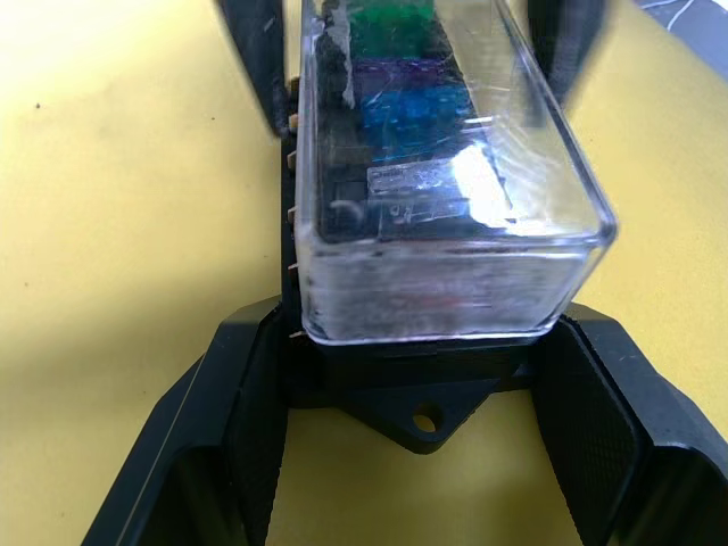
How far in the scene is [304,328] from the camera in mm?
76

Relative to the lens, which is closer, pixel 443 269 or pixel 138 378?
pixel 443 269

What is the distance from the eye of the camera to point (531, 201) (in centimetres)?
6.4

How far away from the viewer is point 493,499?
0.083 m

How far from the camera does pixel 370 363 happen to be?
76mm

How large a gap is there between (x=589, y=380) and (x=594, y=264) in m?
0.018

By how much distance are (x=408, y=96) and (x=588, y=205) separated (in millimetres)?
36

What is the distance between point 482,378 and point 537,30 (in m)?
0.070

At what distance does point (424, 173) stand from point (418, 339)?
26 mm

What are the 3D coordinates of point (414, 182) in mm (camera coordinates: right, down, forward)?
(8, -13, 67)

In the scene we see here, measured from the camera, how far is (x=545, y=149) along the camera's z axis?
0.234ft

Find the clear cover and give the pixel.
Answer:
(456,170)

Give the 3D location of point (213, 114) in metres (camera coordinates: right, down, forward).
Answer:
(-0.046, -0.048, 0.141)

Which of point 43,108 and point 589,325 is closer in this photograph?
point 589,325

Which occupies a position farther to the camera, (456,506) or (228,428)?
(456,506)

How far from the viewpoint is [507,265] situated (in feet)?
0.206

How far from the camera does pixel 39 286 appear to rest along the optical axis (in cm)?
11.1

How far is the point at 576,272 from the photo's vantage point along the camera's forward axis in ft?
0.212
